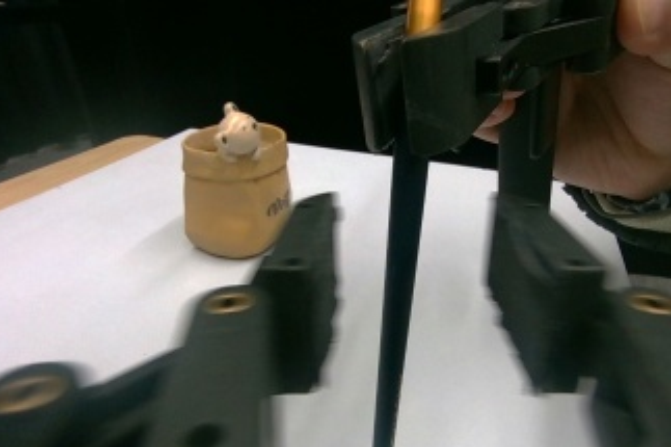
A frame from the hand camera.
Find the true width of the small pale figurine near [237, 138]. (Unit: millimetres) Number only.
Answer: 24
